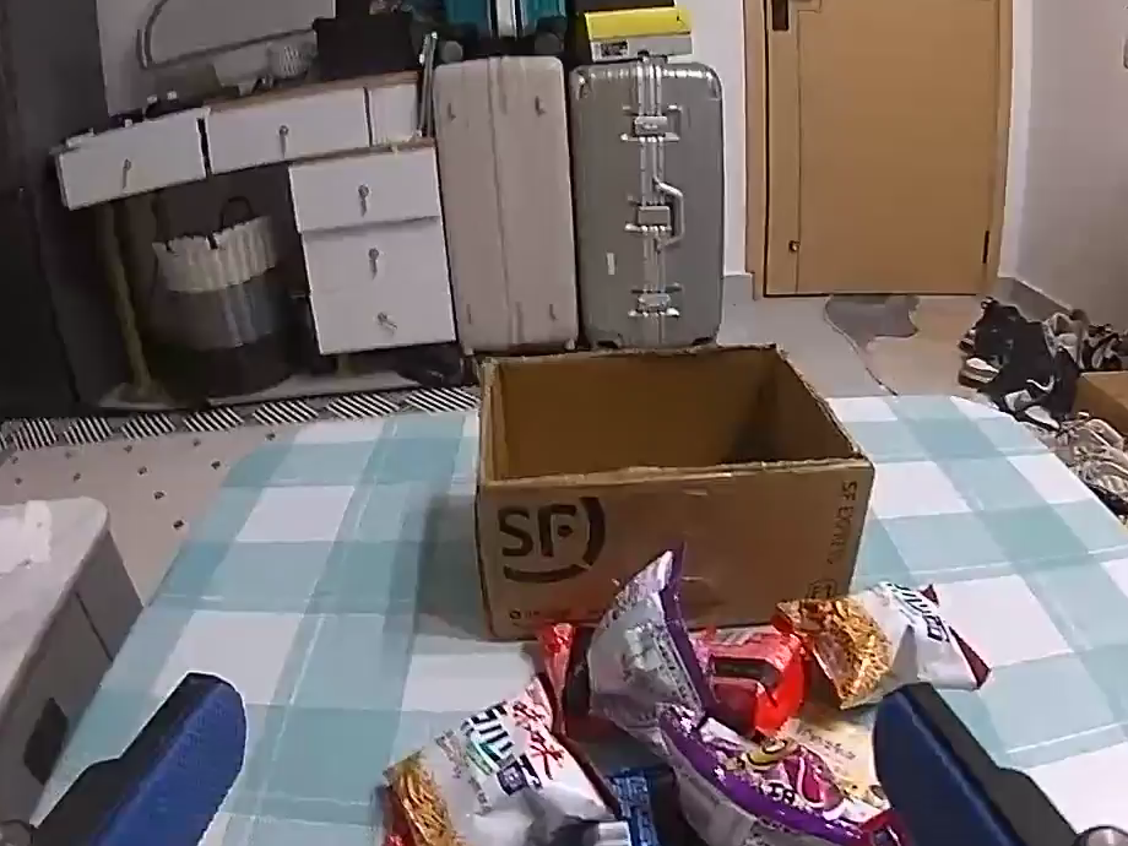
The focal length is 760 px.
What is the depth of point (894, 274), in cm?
279.0
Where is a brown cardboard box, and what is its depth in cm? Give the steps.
Location: (765, 500)
Edge pixels: (476, 500), (872, 475)
Span in the image = sqrt((872 - 476)^2 + (500 - 475)^2) = 397 px
True span: about 24.8 cm
Depth = focal length * true span / span in the image = 760 * 24.8 / 397 = 47.5 cm
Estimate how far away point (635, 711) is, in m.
0.38
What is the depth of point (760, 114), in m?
2.48
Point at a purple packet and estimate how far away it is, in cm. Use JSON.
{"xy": [643, 667], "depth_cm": 36.3}
